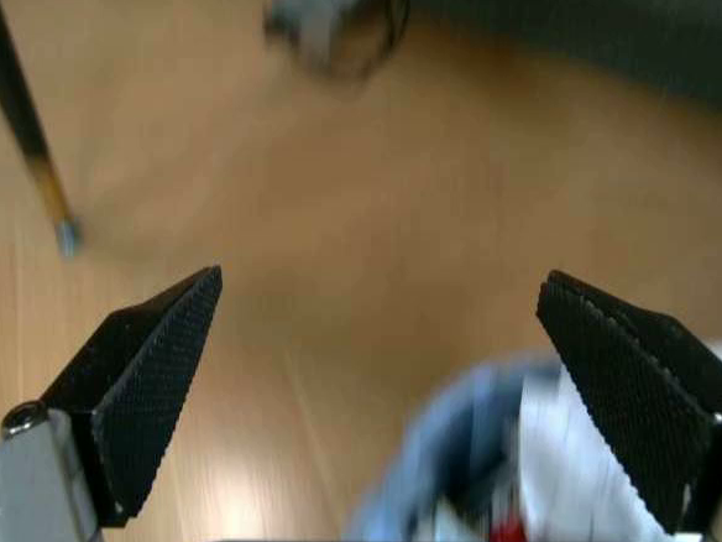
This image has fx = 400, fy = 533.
How far does the camera sit from the spot at pixel x=84, y=104 (inches)? Reply in plain English. The z-distance from the camera to the spot at pixel x=84, y=104 is 26.6 inches.
Quick one: depth of the spot at pixel x=566, y=193 (inches)? Reply in plain English. The spot at pixel x=566, y=193 lies at roughly 24.6 inches from the camera.
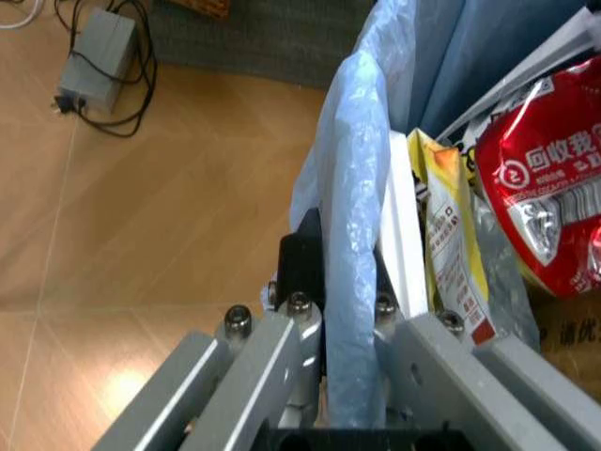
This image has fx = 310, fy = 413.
How far does the camera sit from the spot at pixel x=332, y=51 (inches)? Reply in plain English. The z-distance from the camera to the spot at pixel x=332, y=51 is 38.9 inches.
Quick one: depth of the spot at pixel x=95, y=199 (inches)? Reply in plain English. The spot at pixel x=95, y=199 lies at roughly 31.1 inches from the camera.
